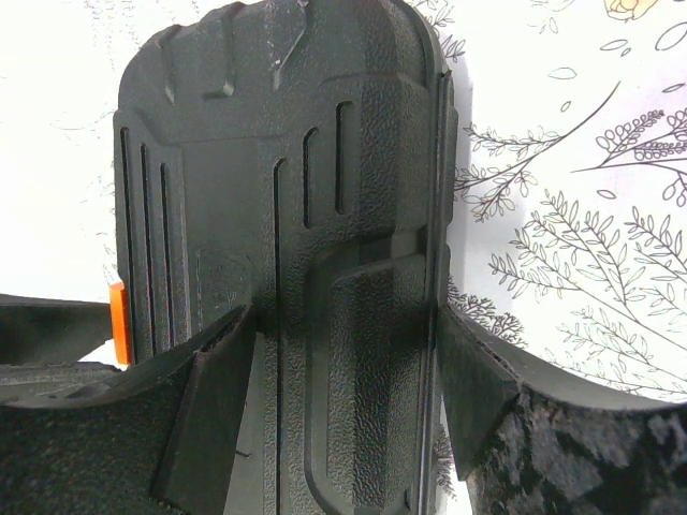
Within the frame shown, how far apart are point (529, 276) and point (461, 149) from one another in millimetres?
56

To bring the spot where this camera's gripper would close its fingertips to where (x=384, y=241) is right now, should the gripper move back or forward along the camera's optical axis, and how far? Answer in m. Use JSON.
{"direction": "back", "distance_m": 0.027}

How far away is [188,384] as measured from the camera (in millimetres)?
86

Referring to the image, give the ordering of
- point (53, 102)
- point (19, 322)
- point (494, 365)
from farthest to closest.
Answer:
point (53, 102)
point (19, 322)
point (494, 365)

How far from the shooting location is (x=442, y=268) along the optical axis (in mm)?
146

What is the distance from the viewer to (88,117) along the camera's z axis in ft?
1.00

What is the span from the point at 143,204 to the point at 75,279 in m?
0.23

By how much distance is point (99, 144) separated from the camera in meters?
0.30

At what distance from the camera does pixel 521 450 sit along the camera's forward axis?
75 mm

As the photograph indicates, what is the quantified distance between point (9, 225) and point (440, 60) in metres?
0.46

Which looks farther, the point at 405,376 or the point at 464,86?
the point at 464,86

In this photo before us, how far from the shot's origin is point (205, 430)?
95 mm

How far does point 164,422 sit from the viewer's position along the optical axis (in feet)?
0.24

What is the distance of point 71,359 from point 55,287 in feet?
0.69

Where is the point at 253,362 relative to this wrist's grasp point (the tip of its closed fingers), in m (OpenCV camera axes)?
(-0.033, 0.017, 0.001)

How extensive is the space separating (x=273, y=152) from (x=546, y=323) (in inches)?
4.62

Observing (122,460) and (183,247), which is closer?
(122,460)

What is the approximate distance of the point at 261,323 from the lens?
145 mm

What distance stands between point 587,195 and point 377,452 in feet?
0.37

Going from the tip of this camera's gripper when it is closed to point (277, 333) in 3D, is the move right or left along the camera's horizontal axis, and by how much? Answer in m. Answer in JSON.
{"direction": "left", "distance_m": 0.023}

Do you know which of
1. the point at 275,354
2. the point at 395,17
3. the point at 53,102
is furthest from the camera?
the point at 53,102

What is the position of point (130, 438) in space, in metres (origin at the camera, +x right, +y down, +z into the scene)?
(-0.033, 0.027, 0.063)

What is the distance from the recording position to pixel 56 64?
0.32 metres

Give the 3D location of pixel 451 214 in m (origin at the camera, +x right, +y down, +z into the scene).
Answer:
(0.037, -0.017, 0.149)

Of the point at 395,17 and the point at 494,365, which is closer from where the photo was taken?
the point at 494,365

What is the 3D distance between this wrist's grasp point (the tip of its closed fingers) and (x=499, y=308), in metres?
0.06

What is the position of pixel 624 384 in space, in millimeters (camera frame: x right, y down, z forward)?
(98, 43, 147)
